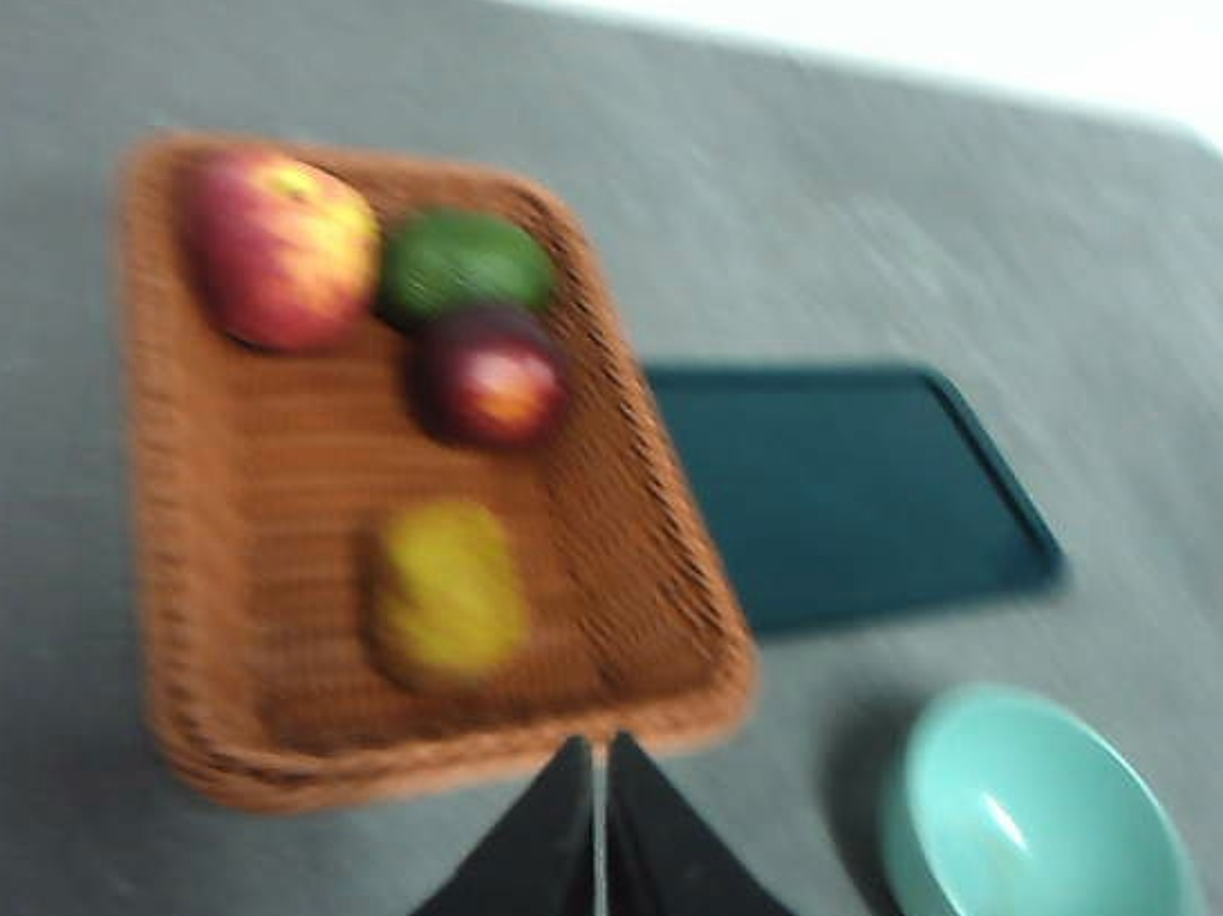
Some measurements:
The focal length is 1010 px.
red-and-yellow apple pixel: (285, 245)
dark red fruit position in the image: (493, 375)
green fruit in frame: yep
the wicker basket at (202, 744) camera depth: 11.0 inches
